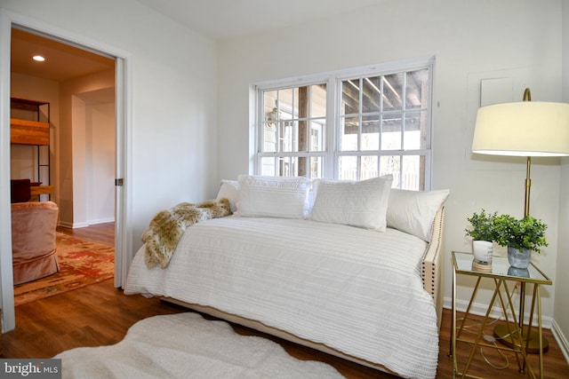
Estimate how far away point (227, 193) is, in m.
3.029
